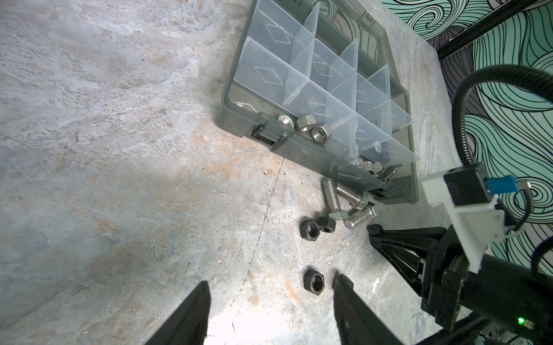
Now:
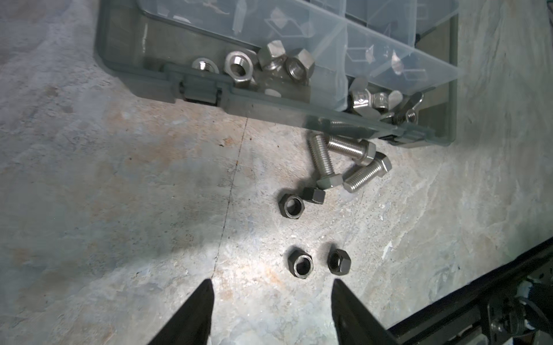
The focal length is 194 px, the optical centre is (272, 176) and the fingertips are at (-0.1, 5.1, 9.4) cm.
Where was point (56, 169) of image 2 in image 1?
[150, 164]
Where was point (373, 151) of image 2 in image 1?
[366, 199]
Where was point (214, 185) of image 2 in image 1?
[256, 201]
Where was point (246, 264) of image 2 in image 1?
[272, 274]
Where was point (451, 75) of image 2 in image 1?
[411, 158]
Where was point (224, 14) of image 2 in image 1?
[273, 93]
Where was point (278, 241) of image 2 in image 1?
[297, 259]
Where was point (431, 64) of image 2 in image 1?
[400, 149]
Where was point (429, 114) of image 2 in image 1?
[399, 181]
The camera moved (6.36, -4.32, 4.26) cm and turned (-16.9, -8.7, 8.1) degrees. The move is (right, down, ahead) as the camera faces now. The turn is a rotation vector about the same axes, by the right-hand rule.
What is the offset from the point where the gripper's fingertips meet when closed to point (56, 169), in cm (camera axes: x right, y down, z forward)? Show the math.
Same point in image 1: (150, 164)
Lens distortion: small
Corrected for the turn = (150, 164) rotated by (16.9, 8.7, -8.1) degrees = (179, 123)
Shift in x = 179 - 56 = 123 px
Pixels from centre = 179 - 272 = -93 px
Depth = (focal length · move right - pixels from centre · move ahead) / shift = (194 · 6.36 - (-93) · 4.26) / 123 = (1233.84 - (-396.18)) / 123 = 1630.02 / 123 = 13.3 cm
Right of the camera = (x - centre x) · depth / focal length = (56 - 272) · 13.3 / 194 = -14.8 cm
Down from the camera = (y - centre y) · depth / focal length = (169 - 176) · 13.3 / 194 = -0.5 cm
From the fingertips = (right, down, depth) - fingertips = (-14.8, -0.5, 13.3) - (-0.1, 5.1, 9.4) = (-14.7, -5.6, 3.9) cm
If I closed now, would that point be between the fingertips? no
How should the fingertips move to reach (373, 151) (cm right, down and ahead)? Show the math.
Same point in image 1: (366, 199)
Lens distortion: small
Corrected for the turn = (366, 199) rotated by (16.9, 8.7, -8.1) degrees = (406, 123)
Shift in x = 406 - 373 = 33 px
Pixels from centre = 406 - 272 = 134 px
Depth = (focal length · move right - pixels from centre · move ahead) / shift = (194 · 6.36 - 134 · 4.26) / 33 = (1233.84 - 570.84) / 33 = 663 / 33 = 20.1 cm
Right of the camera ≈ 10.5 cm
Down from the camera ≈ -2.4 cm
From the fingertips = (right, down, depth) - fingertips = (10.5, -2.4, 20.1) - (-0.1, 5.1, 9.4) = (10.6, -7.5, 10.7) cm
If I closed now, would that point be between the fingertips? no
